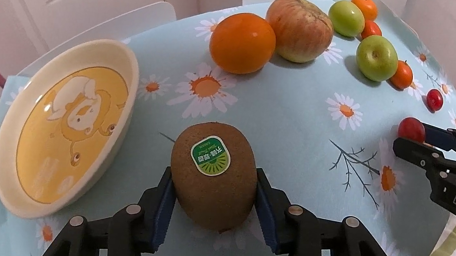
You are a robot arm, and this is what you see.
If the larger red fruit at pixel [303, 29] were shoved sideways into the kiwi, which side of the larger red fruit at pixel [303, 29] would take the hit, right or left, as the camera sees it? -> left
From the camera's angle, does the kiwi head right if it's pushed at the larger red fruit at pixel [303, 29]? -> yes
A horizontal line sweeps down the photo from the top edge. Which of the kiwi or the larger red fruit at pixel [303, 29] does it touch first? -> the larger red fruit
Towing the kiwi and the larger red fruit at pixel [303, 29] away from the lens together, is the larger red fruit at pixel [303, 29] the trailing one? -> no
